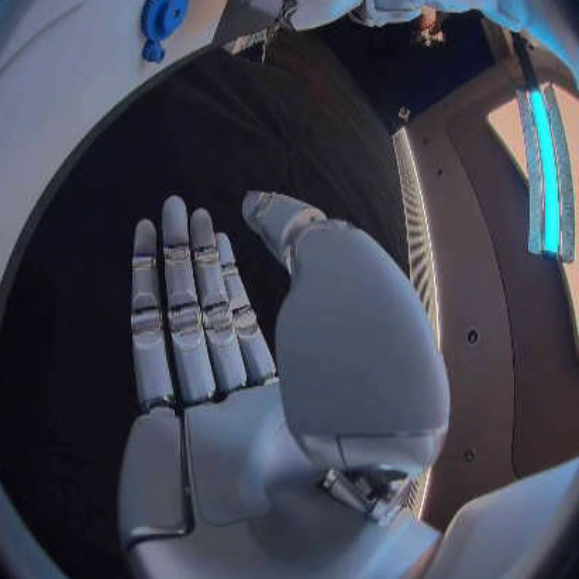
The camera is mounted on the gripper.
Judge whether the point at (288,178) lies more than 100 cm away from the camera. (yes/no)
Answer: No.
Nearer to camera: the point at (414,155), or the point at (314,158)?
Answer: The point at (314,158).
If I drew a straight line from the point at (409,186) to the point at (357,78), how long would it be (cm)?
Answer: 144.0 cm.
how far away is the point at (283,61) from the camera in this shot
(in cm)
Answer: 99.0 cm.
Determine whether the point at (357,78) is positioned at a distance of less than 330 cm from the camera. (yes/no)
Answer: Yes.
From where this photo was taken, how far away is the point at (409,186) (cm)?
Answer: 203.7 cm.
